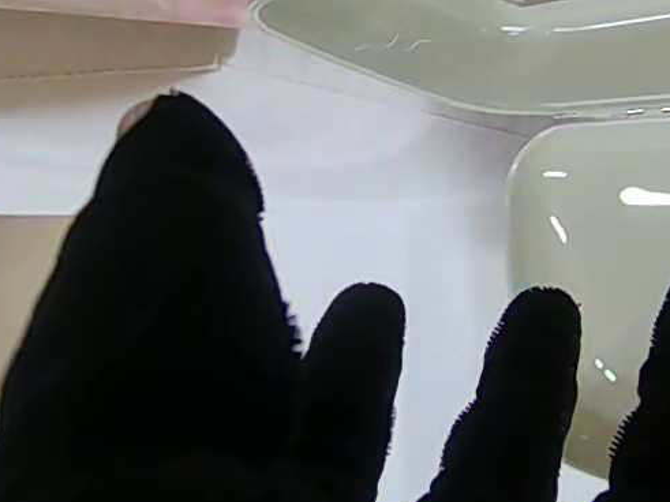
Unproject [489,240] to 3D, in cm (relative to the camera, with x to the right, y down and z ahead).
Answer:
(10.2, -0.7, 48.5)

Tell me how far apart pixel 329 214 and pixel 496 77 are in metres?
0.18

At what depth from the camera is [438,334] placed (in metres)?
0.49

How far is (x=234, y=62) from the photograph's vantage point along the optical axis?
487 millimetres

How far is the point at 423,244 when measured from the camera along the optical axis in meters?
0.48

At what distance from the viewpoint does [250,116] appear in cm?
48.6

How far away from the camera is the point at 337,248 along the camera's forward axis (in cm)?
48.5

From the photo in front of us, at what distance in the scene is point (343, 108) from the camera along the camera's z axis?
484 mm

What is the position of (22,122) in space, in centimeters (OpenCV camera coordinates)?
(-19.9, -8.4, 48.8)

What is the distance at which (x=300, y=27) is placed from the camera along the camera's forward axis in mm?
257

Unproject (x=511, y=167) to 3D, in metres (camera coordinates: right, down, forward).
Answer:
(0.114, -0.054, 0.469)

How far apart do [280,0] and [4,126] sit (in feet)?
1.05

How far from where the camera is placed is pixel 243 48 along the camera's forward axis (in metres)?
0.49

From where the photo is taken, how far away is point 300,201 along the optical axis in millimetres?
485
